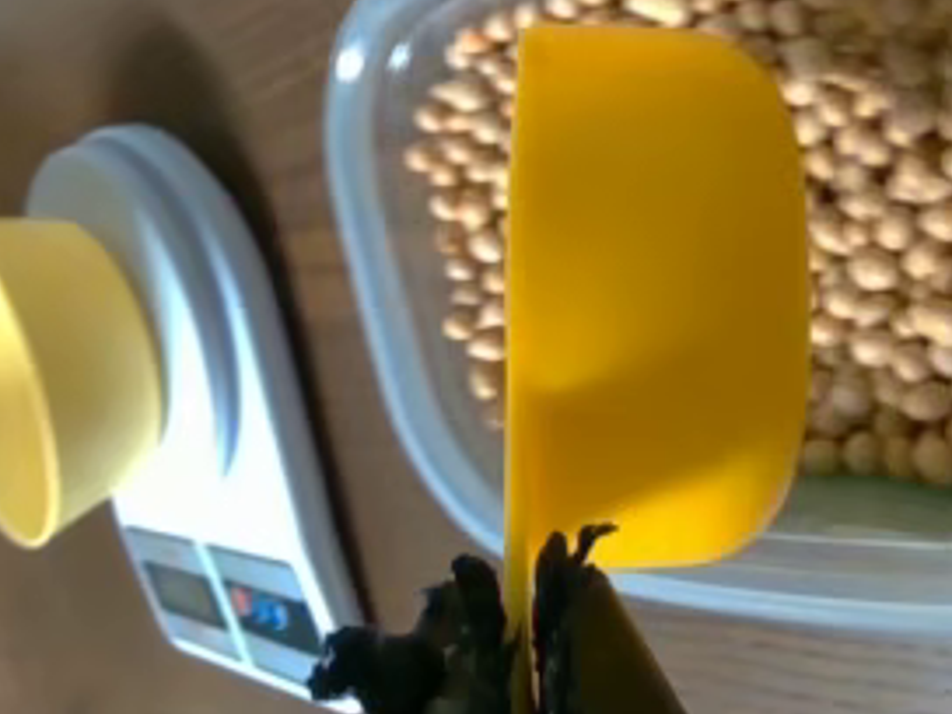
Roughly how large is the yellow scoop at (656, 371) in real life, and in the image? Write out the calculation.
Real span ≈ 5.6 cm
Edge pixels: (655, 566), (660, 34)
Span in the image = √((660 − 655)² + (566 − 34)²) = 532 px
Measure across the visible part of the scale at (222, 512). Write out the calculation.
Real span ≈ 22.2 cm
Edge pixels: (114, 126), (273, 689)
Span in the image = √((273 − 114)² + (689 − 126)²) = 585 px
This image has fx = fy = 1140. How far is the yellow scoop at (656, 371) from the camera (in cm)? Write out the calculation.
Distance = focal length × real span ÷ span in the image = 1140 × 5.6 ÷ 532 = 12.0 cm
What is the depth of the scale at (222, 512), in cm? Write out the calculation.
Distance = focal length × real span ÷ span in the image = 1140 × 22.2 ÷ 585 = 43.3 cm
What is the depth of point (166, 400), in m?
0.391
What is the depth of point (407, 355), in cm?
22.9
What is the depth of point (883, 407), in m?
0.178
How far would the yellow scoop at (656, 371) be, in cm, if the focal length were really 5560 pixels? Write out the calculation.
Distance = focal length × real span ÷ span in the image = 5560 × 5.6 ÷ 532 = 58.5 cm
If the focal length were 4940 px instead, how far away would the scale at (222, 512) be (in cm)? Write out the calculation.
Distance = focal length × real span ÷ span in the image = 4940 × 22.2 ÷ 585 = 187.5 cm
